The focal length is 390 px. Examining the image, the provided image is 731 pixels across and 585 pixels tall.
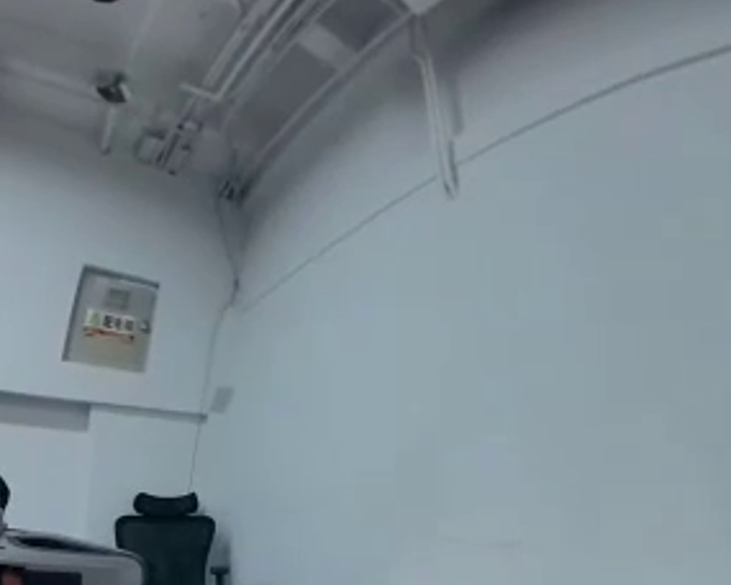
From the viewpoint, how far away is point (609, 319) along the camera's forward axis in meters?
0.757

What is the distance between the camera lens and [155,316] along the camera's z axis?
2.316m

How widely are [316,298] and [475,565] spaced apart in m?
1.269

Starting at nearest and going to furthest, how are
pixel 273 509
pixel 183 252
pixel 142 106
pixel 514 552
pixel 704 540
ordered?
pixel 704 540 < pixel 514 552 < pixel 273 509 < pixel 142 106 < pixel 183 252

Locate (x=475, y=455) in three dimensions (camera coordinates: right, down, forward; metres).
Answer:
(0.276, 0.406, 0.892)

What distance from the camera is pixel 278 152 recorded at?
2.527 metres

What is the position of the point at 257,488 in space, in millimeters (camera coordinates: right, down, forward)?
(-547, 904, 1692)

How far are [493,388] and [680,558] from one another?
583 millimetres

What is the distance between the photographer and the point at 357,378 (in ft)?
4.461

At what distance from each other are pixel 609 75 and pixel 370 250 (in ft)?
3.252

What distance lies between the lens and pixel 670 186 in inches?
29.35

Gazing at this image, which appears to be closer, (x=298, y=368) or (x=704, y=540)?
(x=704, y=540)

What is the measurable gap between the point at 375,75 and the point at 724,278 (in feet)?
6.186

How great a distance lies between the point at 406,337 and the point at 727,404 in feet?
2.955

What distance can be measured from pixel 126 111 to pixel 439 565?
9.045 feet

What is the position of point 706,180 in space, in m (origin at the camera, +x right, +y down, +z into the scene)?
(0.720, -0.299, 0.683)

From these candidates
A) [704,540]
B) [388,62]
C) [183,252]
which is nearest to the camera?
[704,540]

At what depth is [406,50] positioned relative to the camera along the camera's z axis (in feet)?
6.097

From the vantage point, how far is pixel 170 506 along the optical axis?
1.820 meters

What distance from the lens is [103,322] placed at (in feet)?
6.977

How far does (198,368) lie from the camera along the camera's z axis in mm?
2356

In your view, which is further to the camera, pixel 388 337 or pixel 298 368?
pixel 298 368

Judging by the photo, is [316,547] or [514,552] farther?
[316,547]
